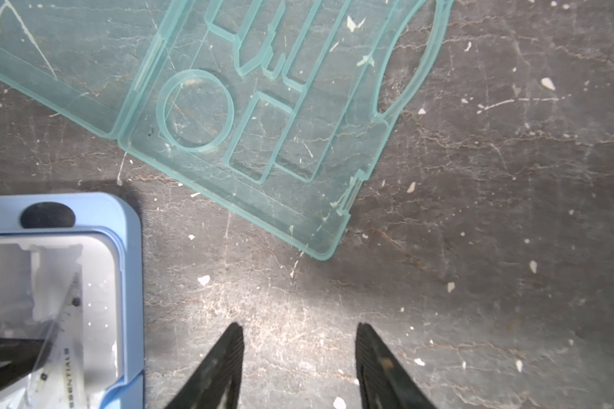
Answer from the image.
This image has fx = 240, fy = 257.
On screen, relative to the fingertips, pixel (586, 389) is lower.
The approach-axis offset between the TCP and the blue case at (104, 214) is 5.8 cm.
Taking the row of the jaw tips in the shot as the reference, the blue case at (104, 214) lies above it.
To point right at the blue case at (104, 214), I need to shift 11.9 cm to the left and 1.8 cm up.
